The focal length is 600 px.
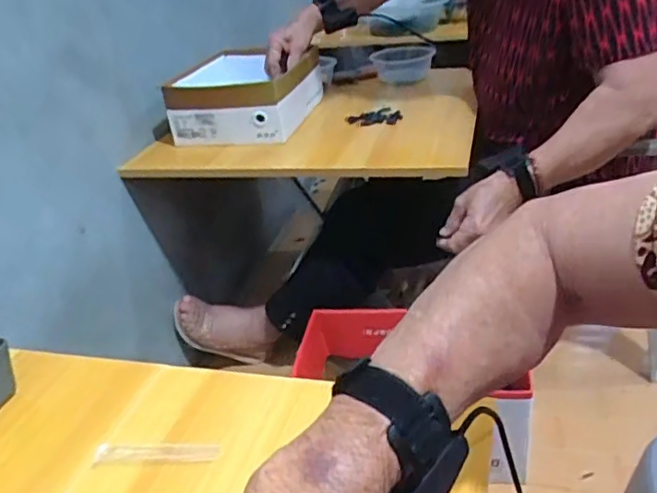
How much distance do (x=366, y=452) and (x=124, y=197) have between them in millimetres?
882

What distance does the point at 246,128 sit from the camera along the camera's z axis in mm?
1074

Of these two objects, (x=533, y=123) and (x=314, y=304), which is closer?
(x=533, y=123)

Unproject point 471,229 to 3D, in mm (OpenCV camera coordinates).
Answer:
(200, -24, 819)

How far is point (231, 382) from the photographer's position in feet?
1.74

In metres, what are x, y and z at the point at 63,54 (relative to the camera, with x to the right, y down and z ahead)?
(-0.392, -0.285, 0.907)

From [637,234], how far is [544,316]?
0.224ft

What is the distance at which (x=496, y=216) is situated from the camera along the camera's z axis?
0.82 metres

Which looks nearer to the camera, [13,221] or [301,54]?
[13,221]

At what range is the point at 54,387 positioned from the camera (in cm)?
58.2

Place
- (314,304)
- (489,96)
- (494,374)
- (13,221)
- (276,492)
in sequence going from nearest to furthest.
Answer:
1. (276,492)
2. (494,374)
3. (13,221)
4. (489,96)
5. (314,304)

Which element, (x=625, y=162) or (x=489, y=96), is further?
(x=489, y=96)

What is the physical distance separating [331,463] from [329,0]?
1088mm

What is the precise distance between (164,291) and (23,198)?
40.5 centimetres

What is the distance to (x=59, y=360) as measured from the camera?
0.59 meters

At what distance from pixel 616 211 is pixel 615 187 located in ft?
0.07

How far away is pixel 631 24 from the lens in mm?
763

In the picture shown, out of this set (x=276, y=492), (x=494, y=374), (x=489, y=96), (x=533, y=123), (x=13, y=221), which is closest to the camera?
(x=276, y=492)

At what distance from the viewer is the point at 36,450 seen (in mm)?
565

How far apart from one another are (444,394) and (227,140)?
867 mm

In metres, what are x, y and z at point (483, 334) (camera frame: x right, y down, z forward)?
(0.082, 0.047, 0.311)

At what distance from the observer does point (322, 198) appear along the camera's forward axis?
49.40 inches

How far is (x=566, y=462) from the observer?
38.80 inches
